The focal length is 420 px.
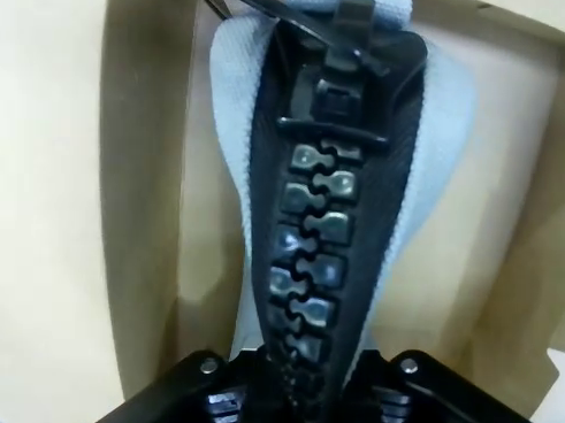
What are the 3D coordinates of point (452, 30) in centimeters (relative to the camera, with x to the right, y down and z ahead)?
(8.2, -8.7, 17.5)

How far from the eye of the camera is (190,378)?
0.327 feet

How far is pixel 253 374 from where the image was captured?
0.323ft

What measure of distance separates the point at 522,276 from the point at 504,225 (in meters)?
0.03

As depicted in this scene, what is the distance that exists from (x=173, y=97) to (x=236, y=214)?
6.8 cm

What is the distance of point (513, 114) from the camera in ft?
0.62

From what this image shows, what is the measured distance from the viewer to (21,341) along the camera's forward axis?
0.504ft

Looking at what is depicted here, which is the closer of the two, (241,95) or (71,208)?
(241,95)

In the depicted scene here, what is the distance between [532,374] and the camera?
6.78 inches

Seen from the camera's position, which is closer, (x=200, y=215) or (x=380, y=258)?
(x=380, y=258)

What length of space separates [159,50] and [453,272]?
19.4 cm

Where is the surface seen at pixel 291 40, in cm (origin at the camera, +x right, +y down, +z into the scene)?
(0.2, -3.6, 8.2)

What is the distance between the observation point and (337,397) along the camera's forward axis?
0.09 m

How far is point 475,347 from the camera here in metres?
0.23

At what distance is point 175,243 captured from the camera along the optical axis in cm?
20.5

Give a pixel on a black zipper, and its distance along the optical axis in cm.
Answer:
(397, 135), 7.8 cm

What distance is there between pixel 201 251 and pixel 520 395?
187 mm

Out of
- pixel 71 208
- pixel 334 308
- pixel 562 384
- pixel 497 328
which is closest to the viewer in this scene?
pixel 334 308
